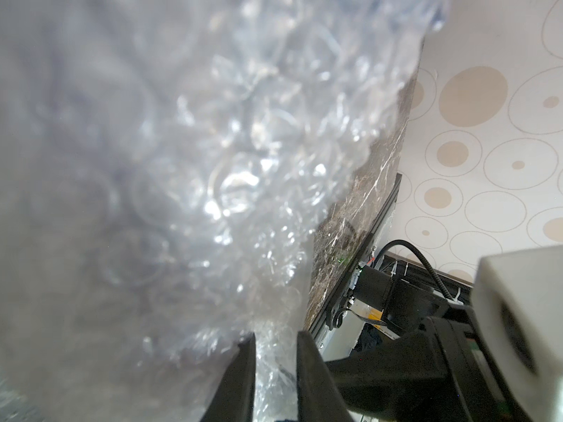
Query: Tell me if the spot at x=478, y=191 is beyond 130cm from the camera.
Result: No
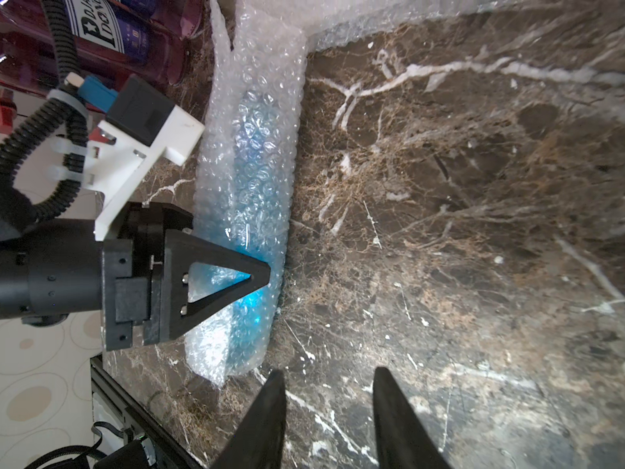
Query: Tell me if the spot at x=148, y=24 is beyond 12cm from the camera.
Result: Yes
